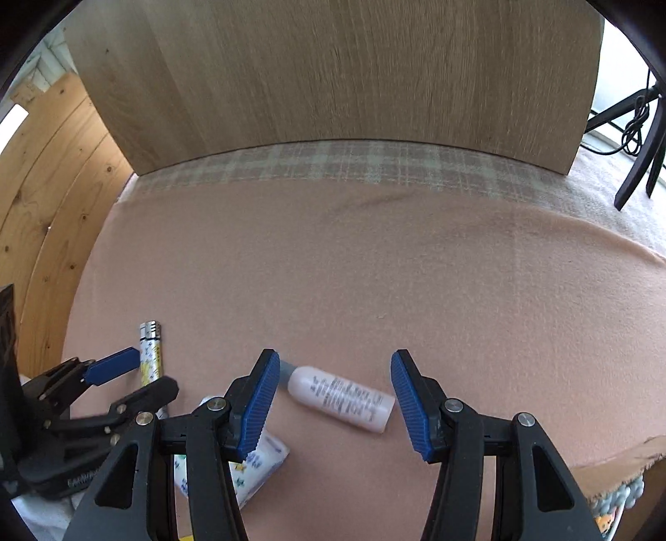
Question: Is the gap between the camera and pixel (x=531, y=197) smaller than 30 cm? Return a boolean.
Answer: true

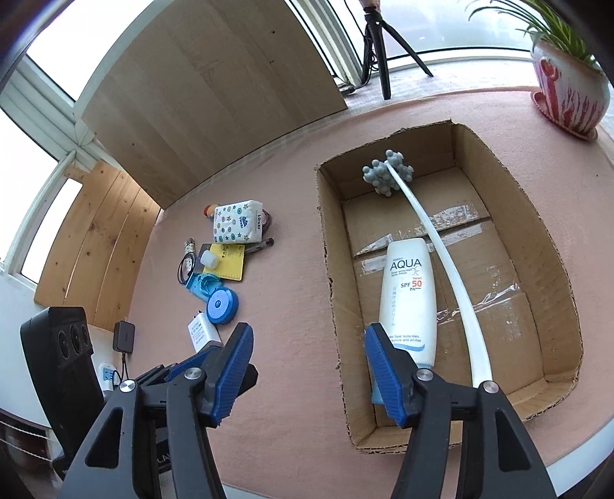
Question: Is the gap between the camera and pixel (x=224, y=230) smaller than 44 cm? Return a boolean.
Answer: true

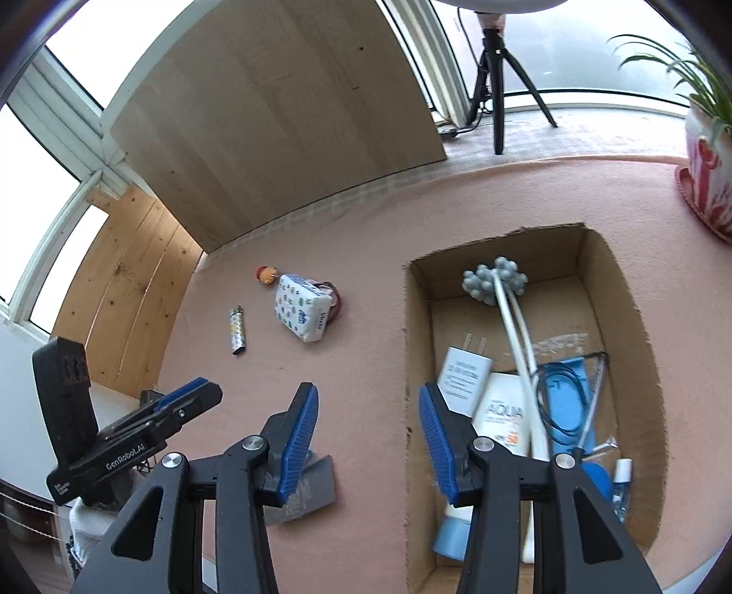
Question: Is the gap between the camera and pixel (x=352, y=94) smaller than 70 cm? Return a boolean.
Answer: true

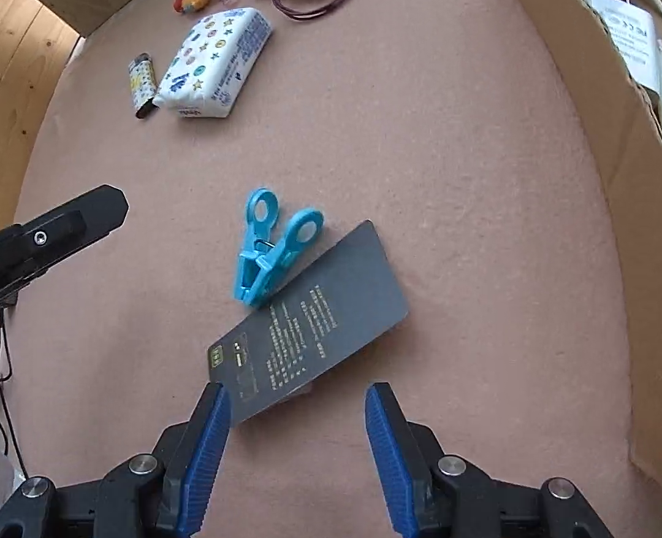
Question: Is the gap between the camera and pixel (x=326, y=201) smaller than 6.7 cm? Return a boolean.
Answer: false

